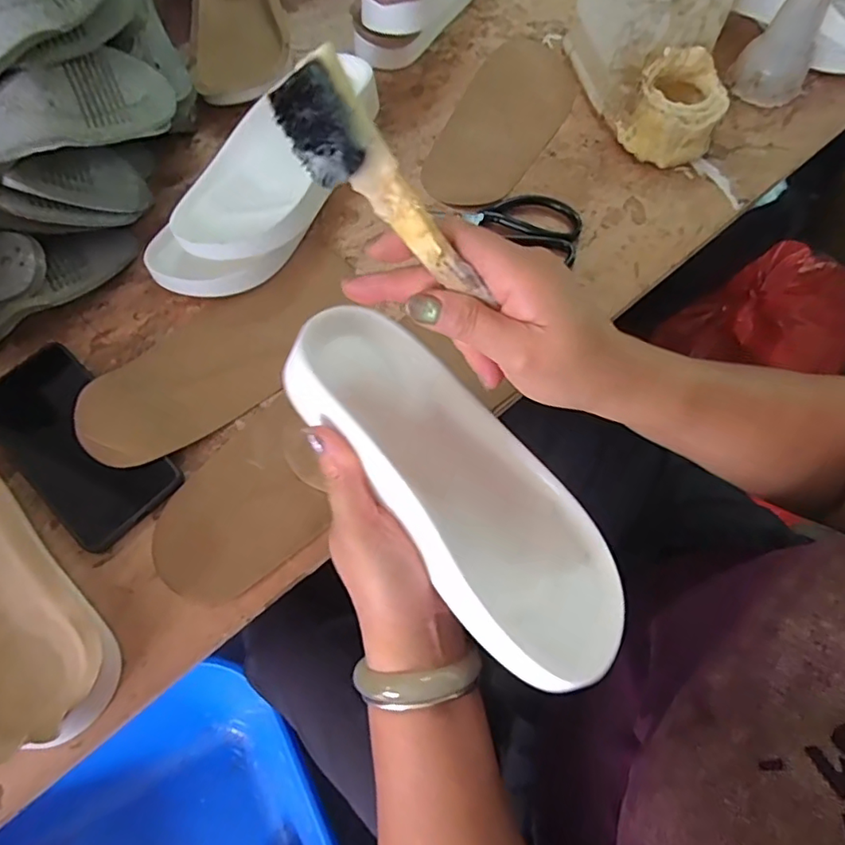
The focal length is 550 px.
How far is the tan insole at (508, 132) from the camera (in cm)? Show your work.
Edges: (551, 48), (453, 206)
Physical size parallel to the image plane ≈ 18.9 cm
Size in pixels = √((551 - 453)² + (206 - 48)²) = 186 px
Depth = focal length × physical size / size in pixels = 550 × 18.9 / 186 = 55.9 cm
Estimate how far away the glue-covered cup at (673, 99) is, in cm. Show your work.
Edges: (705, 48), (647, 163)
Physical size parallel to the image plane ≈ 12.0 cm
Size in pixels = √((705 - 647)² + (163 - 48)²) = 129 px
Depth = focal length × physical size / size in pixels = 550 × 12.0 / 129 = 51.2 cm
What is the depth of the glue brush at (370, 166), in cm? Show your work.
Edges: (323, 44), (492, 307)
Physical size parallel to the image plane ≈ 12.9 cm
Size in pixels = √((492 - 323)² + (307 - 44)²) = 313 px
Depth = focal length × physical size / size in pixels = 550 × 12.9 / 313 = 22.7 cm
